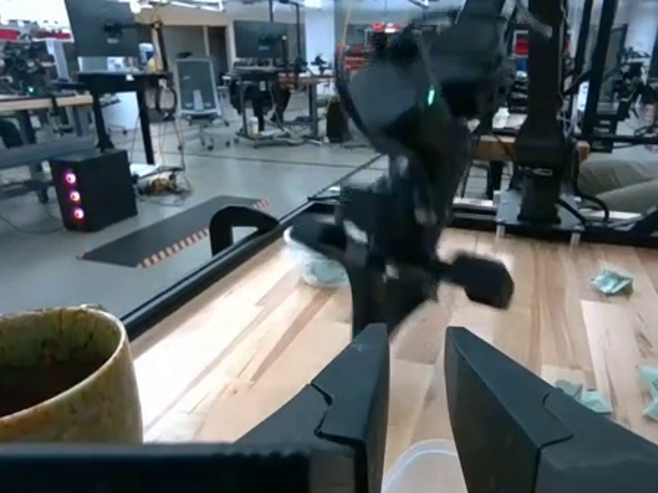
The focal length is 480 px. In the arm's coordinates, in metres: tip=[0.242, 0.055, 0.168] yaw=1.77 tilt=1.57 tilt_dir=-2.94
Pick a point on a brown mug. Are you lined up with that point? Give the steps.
Brown mug: at (24, 377)
Where the gripper would land if lowered vertically: below the picture
Gap right in the picture ~ -0.200 m
Gap up in the picture ~ 0.121 m
Picture right, in the arm's axes = (cos(yaw), sin(yaw)) = (cos(1.77), sin(1.77)) = (-0.198, 0.980)
Picture up, in the arm's axes = (-sin(yaw), cos(yaw)) = (-0.980, -0.198)
Move = gap right * picture right + gap up * picture up = -0.200 * (-0.198, 0.980) + 0.121 * (-0.980, -0.198) = (-0.079, -0.220) m
Goal = tip + move = (0.242, 0.055) + (-0.079, -0.220) = (0.163, -0.165) m
Distance to move = sqrt((-0.079)**2 + (-0.220)**2) = 0.234 m
Lined up (within 0.02 m)? 0.234 >= 0.02, so no
